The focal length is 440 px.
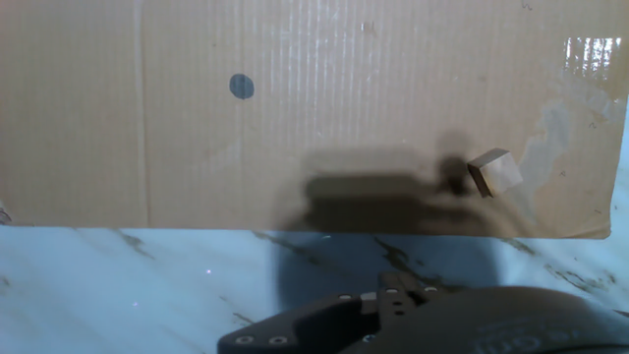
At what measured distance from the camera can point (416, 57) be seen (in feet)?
1.297

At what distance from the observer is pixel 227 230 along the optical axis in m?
0.423

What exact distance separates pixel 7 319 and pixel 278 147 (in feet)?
1.042

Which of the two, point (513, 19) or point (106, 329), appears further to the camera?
point (106, 329)

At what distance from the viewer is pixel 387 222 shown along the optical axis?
16.63 inches

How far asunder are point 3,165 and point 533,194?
0.489 meters

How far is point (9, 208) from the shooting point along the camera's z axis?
1.354ft

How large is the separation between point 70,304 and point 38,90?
204 mm

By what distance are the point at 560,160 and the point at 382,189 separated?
166 millimetres

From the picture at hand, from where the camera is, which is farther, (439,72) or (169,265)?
(169,265)

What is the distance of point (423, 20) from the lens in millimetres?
390

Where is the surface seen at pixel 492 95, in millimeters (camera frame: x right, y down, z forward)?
(155, -75, 402)

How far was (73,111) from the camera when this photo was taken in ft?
1.302

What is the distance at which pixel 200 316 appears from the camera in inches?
17.27

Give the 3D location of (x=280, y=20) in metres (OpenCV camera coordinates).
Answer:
(-0.035, -0.138, 0.388)

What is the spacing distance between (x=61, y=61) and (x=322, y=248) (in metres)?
0.286

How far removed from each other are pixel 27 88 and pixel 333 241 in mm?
307

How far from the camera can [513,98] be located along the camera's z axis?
40.2 cm

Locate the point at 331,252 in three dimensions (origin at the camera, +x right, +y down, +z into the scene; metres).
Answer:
(0.011, 0.071, 0.429)

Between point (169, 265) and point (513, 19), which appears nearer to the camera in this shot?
point (513, 19)

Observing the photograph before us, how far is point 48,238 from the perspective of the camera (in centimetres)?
42.1
